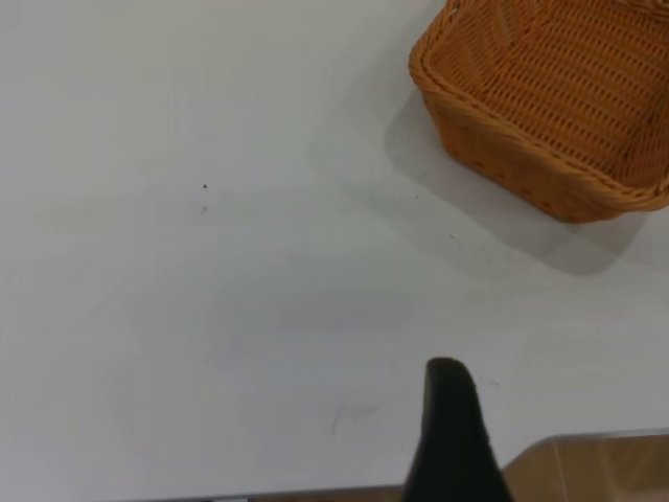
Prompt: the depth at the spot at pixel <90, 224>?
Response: around 492 mm

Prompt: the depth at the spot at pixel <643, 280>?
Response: around 473 mm

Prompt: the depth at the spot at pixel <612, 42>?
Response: around 561 mm

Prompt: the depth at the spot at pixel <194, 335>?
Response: around 449 mm

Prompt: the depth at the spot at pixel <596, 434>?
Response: around 420 mm

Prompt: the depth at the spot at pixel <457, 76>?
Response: around 507 mm

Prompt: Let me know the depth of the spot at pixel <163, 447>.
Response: around 413 mm

